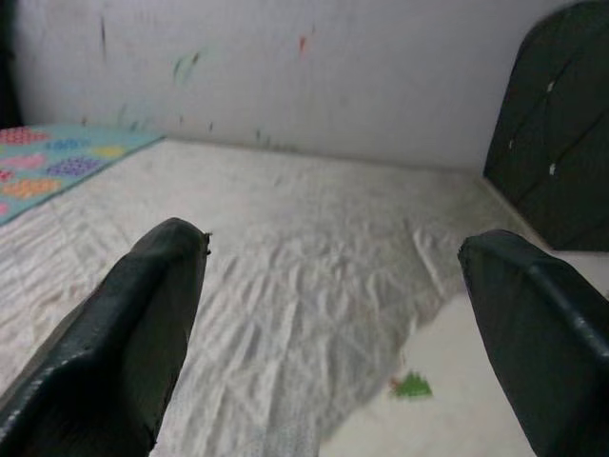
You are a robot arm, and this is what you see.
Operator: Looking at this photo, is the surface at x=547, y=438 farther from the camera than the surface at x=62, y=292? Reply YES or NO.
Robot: NO
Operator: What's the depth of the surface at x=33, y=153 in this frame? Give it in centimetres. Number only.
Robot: 122
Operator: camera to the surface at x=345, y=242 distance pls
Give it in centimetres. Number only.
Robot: 88
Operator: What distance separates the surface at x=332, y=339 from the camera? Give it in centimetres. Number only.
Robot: 60
